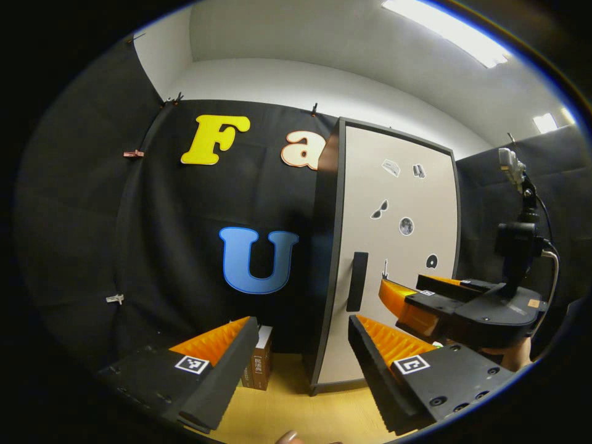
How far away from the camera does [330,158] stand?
52.2 centimetres

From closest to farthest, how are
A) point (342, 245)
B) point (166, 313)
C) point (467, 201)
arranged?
point (342, 245) → point (166, 313) → point (467, 201)

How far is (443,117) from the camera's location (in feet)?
4.10

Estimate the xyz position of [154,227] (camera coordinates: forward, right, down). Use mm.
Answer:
(688, -606, 24)

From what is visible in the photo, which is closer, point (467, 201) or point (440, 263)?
point (440, 263)

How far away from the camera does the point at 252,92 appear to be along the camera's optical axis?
2.996 feet

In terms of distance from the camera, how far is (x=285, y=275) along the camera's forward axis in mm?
776

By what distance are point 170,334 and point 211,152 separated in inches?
38.91

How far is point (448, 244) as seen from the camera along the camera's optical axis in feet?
1.34

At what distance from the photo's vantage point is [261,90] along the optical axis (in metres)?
0.93

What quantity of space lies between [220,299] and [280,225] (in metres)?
0.44

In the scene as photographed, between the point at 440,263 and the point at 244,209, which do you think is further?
the point at 244,209

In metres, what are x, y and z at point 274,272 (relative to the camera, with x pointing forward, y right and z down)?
(0.770, -0.089, 0.233)

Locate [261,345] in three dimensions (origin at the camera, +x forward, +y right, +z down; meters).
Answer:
(0.426, -0.095, 0.374)

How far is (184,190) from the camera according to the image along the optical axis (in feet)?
2.44

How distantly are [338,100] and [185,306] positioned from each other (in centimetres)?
155.4

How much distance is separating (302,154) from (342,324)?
2.587ft

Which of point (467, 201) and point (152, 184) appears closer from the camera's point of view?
point (152, 184)

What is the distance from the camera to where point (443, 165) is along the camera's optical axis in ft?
1.43

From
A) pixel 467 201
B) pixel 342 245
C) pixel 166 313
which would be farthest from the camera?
pixel 467 201

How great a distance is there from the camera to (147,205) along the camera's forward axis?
2.250 feet

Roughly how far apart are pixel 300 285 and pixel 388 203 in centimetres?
53.9

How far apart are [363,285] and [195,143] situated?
0.91m
